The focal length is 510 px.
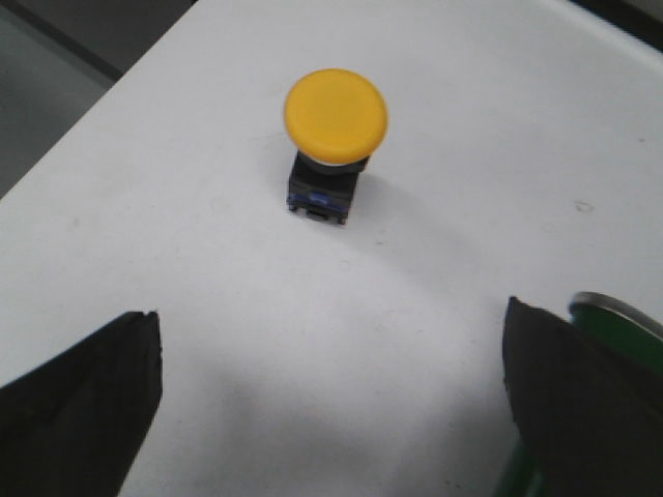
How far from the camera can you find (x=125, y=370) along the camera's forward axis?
0.305 feet

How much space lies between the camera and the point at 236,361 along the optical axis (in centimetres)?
22.3

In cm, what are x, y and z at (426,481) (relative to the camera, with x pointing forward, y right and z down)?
(21.1, 3.9, 10.6)

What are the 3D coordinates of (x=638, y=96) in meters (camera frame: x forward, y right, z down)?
(0.286, 0.171, -0.072)

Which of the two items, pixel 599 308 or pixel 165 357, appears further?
pixel 165 357

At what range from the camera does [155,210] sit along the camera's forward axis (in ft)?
0.794

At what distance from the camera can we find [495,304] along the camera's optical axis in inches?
9.40

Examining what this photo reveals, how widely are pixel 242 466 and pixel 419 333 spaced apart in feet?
0.307

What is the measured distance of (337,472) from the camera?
0.694 feet

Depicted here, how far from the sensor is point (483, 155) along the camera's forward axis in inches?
10.47

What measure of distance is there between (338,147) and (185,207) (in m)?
0.098

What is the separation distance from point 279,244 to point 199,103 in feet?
0.286

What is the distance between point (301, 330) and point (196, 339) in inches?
1.83

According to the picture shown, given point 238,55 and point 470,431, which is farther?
point 238,55

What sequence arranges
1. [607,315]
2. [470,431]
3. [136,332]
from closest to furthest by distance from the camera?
[136,332]
[607,315]
[470,431]

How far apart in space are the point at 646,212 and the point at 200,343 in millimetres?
229

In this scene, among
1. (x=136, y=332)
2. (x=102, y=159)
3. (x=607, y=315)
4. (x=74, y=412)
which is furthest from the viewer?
(x=102, y=159)

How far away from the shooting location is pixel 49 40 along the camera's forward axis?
3.524ft

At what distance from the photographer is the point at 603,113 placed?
0.920ft

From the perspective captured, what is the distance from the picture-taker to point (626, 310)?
17.1cm

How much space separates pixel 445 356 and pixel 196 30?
0.213 meters

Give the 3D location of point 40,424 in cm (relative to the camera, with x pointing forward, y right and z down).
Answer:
(6.9, -3.9, 2.7)

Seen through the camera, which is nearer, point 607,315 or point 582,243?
point 607,315
